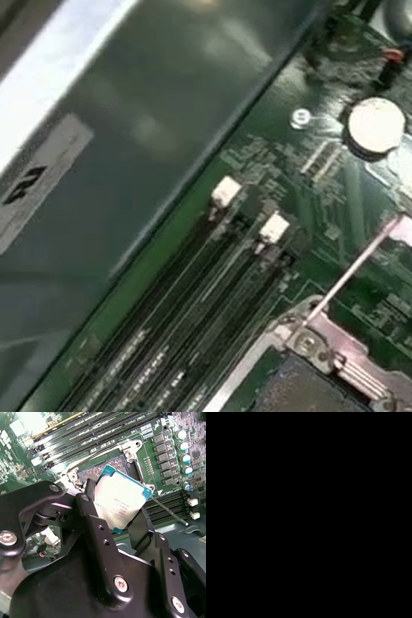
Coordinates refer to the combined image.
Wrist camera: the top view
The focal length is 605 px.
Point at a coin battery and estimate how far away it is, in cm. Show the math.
Position in the image: (373, 122)
Opposite edges: (349, 150), (396, 104)
Apparent span = √((396 − 349)² + (150 − 104)²) = 66 px
Physical span ≈ 2.3 cm
Depth = focal length × physical span ÷ apparent span = 605 × 2.3 ÷ 66 = 21.1 cm
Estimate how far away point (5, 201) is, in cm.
10.4
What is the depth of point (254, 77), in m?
0.205
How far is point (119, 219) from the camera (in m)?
0.179
